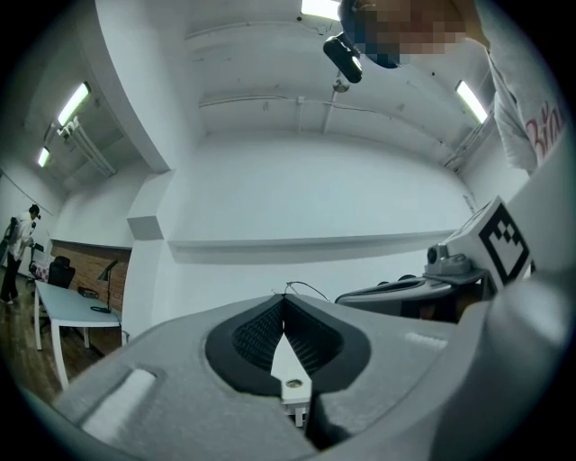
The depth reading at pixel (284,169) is 1.27 meters.
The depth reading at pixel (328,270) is 1.03 meters.
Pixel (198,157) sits 1.36 meters from the camera.
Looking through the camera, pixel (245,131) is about 1.63 meters away.
